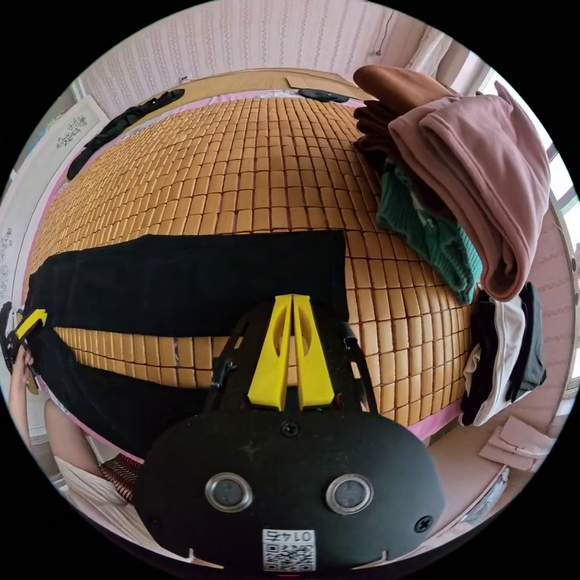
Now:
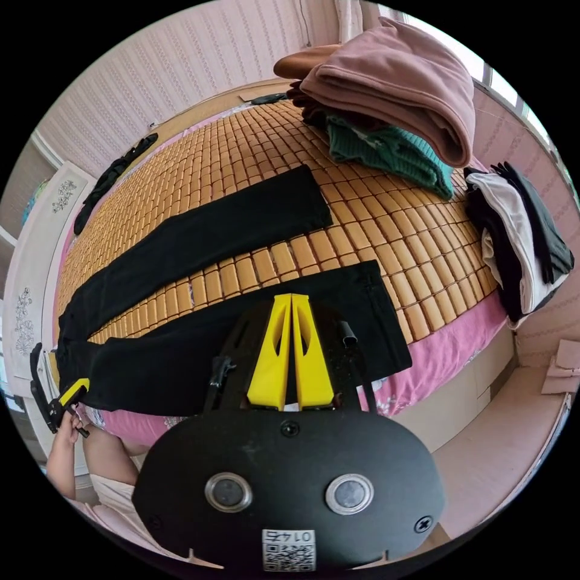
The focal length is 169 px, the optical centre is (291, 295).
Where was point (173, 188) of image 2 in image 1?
[175, 176]
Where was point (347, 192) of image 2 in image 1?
[378, 277]
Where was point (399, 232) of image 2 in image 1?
[408, 341]
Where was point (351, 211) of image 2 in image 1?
[374, 306]
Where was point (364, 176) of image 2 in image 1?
[400, 258]
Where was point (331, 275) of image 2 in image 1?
hidden
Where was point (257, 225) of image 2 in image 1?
[268, 298]
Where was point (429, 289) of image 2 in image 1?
[408, 398]
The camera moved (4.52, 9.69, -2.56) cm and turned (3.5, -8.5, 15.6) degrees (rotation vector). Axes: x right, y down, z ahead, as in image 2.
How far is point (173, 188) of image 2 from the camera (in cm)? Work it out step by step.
In image 1: (175, 176)
Lens distortion: too large to triangulate
Depth by eye ≈ 26.4 cm
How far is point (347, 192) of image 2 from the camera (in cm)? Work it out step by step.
In image 1: (378, 277)
Lens distortion: too large to triangulate
Depth by eye ≈ 19.5 cm
